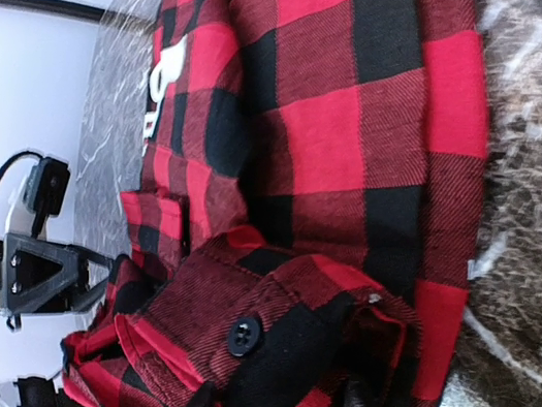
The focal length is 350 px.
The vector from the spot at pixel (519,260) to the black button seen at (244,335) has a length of 0.08 m.
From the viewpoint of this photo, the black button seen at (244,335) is 0.10 m away.
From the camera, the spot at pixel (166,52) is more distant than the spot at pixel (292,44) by 0.11 m.
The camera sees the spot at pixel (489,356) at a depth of 0.09 m.
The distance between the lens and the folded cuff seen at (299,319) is 0.09 m.
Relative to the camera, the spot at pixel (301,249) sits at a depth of 0.14 m.
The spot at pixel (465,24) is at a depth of 0.09 m.
